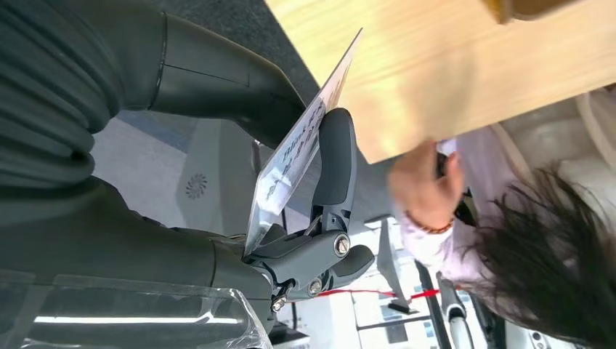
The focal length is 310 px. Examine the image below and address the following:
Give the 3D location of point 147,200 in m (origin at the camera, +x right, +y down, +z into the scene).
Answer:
(-1.135, 0.156, 2.206)

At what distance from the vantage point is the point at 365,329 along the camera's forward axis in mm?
5058

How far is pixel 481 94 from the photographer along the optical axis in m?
0.437

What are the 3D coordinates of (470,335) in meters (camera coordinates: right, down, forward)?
(0.784, 0.756, 1.490)

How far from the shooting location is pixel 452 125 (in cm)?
49.8

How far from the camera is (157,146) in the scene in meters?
1.659

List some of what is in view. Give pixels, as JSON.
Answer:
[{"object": "ribbed grey cover", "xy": [44, 87]}]

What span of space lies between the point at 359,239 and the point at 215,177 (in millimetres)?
3299

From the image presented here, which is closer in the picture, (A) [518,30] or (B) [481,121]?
(A) [518,30]

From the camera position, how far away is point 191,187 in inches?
42.12

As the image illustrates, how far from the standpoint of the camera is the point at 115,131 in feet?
4.921

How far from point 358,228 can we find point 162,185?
227.0cm

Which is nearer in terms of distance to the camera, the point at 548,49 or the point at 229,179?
the point at 548,49

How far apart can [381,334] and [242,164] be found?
185.82 inches

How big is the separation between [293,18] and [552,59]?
1.118 feet

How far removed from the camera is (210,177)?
105.2cm

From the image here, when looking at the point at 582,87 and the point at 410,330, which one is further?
the point at 410,330

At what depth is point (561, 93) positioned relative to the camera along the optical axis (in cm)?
46.2
